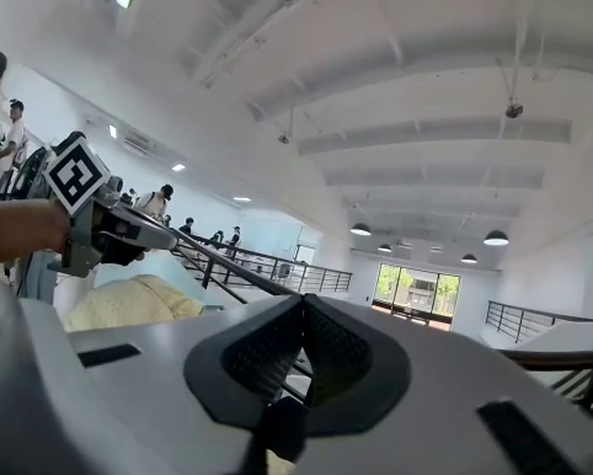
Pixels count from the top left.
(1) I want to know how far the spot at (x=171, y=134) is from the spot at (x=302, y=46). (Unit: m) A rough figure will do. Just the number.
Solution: 2.6
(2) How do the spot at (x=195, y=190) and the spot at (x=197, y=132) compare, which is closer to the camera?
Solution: spot at (x=197, y=132)
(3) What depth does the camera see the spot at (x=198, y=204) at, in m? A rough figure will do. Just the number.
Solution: 5.9
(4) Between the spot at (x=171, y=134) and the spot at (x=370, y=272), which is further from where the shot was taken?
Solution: spot at (x=370, y=272)
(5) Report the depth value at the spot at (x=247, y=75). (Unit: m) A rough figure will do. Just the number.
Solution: 2.4
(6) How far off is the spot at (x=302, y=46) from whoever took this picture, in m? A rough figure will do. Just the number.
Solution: 1.7
